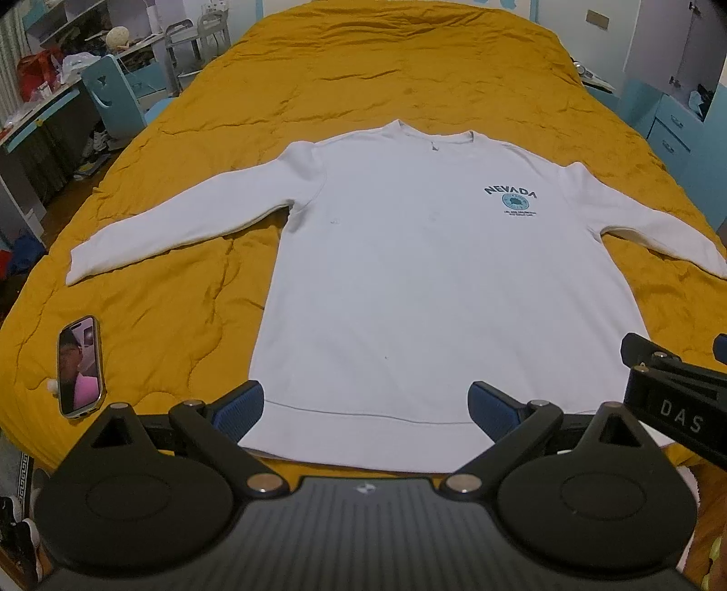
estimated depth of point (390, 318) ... 379 millimetres
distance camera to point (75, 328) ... 346 millimetres
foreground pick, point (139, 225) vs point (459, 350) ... point (459, 350)
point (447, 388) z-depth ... 331 millimetres
